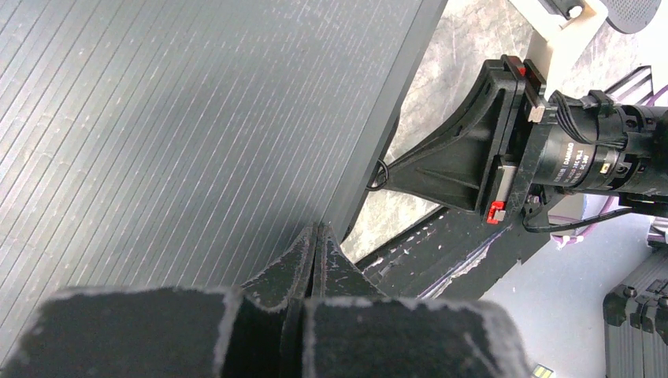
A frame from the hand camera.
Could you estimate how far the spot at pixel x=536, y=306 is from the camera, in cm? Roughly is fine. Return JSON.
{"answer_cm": 44}
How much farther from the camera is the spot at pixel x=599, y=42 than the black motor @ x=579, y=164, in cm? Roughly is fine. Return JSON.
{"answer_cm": 25}
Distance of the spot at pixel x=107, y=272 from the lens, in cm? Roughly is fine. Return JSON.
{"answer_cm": 11}
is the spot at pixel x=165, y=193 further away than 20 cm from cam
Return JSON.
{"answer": false}
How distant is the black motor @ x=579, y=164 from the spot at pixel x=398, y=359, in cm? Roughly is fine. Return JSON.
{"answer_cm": 24}
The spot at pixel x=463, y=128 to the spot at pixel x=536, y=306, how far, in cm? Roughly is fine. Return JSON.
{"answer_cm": 34}
